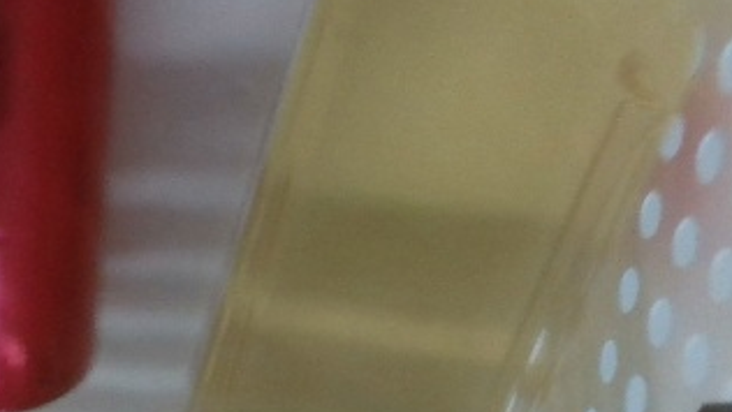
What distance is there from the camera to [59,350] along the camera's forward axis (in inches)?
8.32

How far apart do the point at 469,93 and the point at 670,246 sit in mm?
51

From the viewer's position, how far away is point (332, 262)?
22.8 cm

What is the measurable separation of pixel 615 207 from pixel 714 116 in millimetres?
31

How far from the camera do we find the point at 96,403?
9.55 inches

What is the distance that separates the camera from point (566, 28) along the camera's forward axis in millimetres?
216

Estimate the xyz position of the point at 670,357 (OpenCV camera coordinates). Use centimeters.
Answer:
(6.0, 3.0, 20.6)

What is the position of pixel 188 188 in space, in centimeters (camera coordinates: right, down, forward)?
(-3.9, -0.4, 22.9)

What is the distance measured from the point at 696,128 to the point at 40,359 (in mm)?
138

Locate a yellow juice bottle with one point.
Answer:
(406, 232)

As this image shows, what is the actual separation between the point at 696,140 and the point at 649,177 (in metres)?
0.017

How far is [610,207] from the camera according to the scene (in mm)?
227

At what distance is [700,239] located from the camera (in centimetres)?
20.2

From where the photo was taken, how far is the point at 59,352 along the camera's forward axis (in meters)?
0.212

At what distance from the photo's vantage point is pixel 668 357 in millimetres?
207
